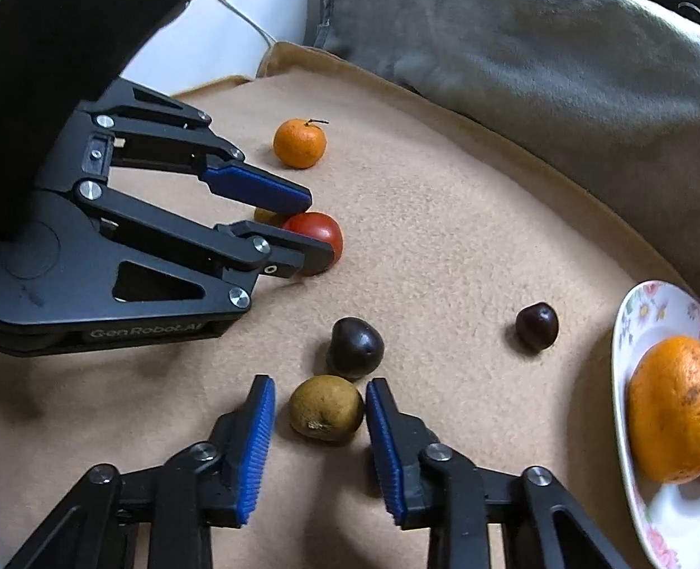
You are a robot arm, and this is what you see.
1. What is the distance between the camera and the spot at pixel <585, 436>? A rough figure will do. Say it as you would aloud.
thirteen centimetres
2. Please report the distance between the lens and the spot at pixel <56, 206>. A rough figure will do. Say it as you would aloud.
six centimetres
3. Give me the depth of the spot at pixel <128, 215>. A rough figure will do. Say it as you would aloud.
eight centimetres
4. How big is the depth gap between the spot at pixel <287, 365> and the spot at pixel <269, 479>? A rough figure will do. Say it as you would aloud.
three centimetres
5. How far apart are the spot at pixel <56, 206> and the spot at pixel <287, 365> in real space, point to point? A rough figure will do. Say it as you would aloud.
eleven centimetres
